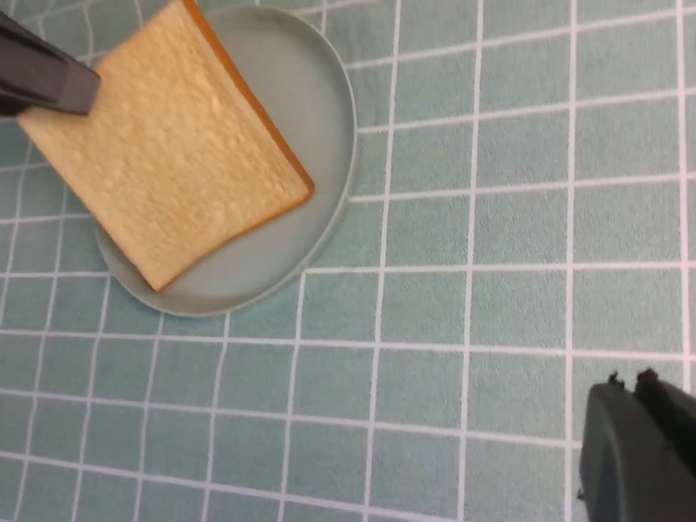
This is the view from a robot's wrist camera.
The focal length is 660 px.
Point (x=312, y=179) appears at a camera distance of 0.386 meters.
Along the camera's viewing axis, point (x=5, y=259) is 0.520 meters out.
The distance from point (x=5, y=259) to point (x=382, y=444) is 0.349 meters.
